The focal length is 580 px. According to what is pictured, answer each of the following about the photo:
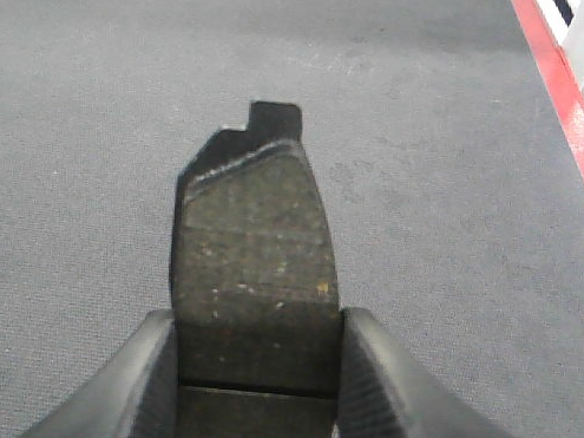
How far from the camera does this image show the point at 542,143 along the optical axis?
0.508 m

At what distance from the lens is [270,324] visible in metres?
0.117

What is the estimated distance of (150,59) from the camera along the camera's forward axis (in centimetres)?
55.6

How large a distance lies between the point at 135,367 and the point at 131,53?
0.517 m

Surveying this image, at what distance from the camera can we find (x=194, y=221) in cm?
12.6

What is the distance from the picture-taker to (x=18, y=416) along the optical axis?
30.5cm

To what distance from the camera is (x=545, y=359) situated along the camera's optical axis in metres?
0.358

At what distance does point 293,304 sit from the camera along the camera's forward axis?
0.118 metres

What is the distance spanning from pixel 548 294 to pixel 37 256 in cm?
33.4

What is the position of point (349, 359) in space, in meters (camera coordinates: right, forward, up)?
(0.011, 0.113, -0.027)

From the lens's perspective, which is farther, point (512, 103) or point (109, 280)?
point (512, 103)

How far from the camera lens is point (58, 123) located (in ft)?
1.562

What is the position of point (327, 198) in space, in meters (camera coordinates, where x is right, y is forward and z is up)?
(0.026, 0.440, 0.015)

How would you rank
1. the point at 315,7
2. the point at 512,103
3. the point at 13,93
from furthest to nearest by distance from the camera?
the point at 315,7 > the point at 512,103 > the point at 13,93

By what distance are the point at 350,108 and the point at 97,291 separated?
279 mm

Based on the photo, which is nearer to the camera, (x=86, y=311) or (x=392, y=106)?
(x=86, y=311)

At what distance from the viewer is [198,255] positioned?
120 millimetres

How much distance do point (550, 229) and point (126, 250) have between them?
300 millimetres

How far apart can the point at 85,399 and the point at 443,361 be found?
29.5 cm

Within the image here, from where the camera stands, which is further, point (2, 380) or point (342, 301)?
point (342, 301)

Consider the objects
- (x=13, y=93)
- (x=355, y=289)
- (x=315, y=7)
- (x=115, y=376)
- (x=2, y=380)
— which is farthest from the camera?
(x=315, y=7)

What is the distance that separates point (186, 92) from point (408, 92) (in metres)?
0.205

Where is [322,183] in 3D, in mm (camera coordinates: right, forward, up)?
(23, 451, 27)
